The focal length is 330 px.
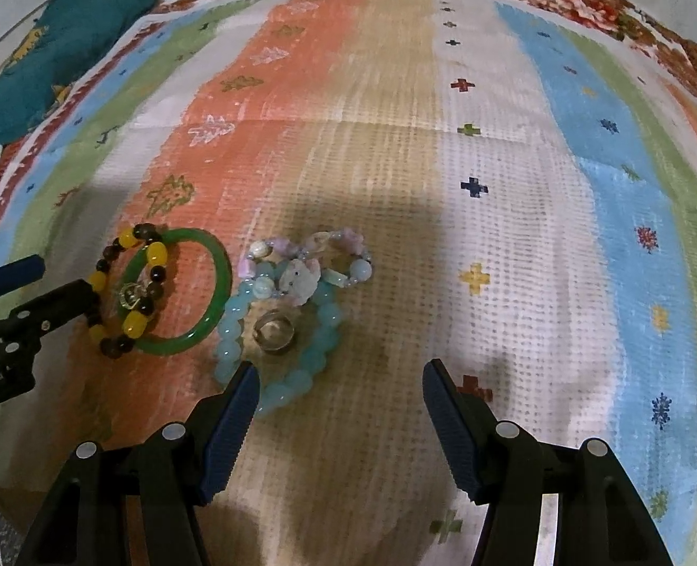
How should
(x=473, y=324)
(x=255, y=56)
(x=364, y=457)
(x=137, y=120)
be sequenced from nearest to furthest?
(x=364, y=457) → (x=473, y=324) → (x=137, y=120) → (x=255, y=56)

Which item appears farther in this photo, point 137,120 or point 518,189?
point 137,120

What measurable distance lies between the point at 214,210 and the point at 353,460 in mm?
155

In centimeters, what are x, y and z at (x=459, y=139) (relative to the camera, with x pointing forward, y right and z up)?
(19.1, 7.4, 9.6)

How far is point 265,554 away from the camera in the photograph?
10.2cm

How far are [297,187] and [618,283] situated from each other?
200 mm

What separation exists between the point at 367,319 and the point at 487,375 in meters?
0.061

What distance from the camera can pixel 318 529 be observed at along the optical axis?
0.351 ft

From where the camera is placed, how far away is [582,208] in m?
0.163

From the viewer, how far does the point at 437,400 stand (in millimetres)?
97

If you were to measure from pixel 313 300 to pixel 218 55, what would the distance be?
32.6cm

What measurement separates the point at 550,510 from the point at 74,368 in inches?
10.52

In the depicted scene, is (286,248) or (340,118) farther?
(340,118)

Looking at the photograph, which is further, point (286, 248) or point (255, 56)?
point (255, 56)

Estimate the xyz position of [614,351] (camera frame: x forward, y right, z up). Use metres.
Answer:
(0.125, 0.140, -0.035)

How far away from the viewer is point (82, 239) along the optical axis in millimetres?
181

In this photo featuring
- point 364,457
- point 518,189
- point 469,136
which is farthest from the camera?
point 469,136

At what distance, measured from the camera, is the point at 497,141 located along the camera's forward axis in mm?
189

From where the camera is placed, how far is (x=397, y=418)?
0.126m

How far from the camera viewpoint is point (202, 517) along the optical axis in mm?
110

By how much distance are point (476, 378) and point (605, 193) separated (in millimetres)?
167

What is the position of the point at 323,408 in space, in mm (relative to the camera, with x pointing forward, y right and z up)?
(131, -11, -53)

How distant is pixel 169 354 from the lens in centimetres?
14.5
